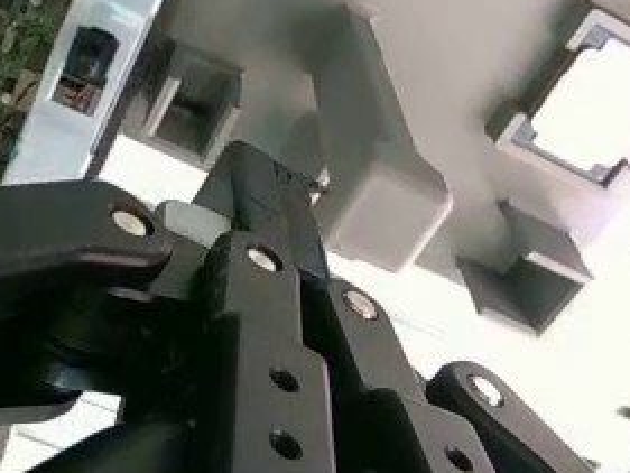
What is the depth value of pixel (404,70) in cm?
Answer:
36.9 centimetres, roughly.
If I'm looking through this camera, how far away is pixel (543,350) in cm?
Answer:
Roughly 46.1 centimetres from the viewpoint.
what is the distance from camera to pixel (368,10) minus the distance to pixel (106,326)
Give it in cm.
Answer:
24.8 centimetres more distance.
